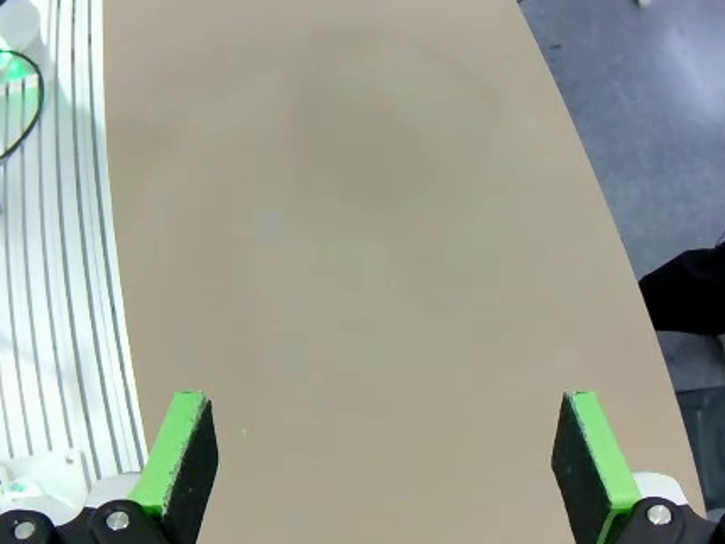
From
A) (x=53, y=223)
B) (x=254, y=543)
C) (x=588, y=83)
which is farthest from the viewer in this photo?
(x=588, y=83)

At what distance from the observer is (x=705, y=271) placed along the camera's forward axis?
1.205 m

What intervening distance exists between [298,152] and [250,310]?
198mm

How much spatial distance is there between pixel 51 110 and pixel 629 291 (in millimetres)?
872

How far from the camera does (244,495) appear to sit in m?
0.587

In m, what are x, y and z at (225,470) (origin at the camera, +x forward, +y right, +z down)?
(0.593, -0.139, 0.202)

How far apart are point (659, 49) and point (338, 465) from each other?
2.109 m

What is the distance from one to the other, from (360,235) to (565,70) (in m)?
1.561

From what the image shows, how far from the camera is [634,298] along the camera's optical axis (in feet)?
2.332

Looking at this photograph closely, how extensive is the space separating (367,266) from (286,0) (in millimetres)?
400

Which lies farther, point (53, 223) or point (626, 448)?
point (53, 223)

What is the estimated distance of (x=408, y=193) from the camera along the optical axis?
0.715m

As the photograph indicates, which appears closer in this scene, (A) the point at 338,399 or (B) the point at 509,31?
(A) the point at 338,399

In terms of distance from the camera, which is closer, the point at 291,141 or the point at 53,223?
the point at 291,141

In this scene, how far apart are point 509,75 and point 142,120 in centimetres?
48.6

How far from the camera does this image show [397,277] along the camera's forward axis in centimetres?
68.1

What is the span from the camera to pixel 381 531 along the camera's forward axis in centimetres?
59.1

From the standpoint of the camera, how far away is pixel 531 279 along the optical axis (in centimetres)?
70.0

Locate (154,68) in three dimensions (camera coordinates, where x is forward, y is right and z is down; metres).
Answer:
(0.732, -0.269, -0.261)

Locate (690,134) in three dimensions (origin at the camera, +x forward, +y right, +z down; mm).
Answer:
(1919, 1159, -479)

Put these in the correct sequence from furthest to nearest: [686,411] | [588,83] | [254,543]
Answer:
[588,83]
[686,411]
[254,543]

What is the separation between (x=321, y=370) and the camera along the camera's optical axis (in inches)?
25.11

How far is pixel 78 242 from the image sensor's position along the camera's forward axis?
792mm
